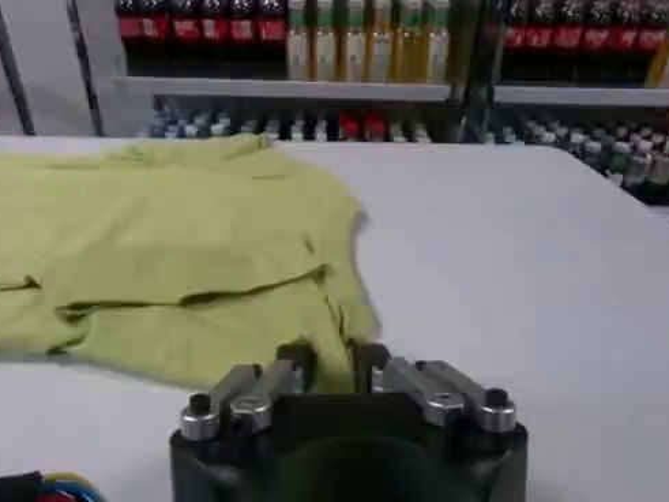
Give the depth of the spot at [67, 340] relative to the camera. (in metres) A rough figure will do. 0.23
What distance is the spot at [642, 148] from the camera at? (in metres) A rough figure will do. 1.30
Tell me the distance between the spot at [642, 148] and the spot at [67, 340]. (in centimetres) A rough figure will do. 151
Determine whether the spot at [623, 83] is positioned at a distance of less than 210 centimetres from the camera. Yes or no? yes
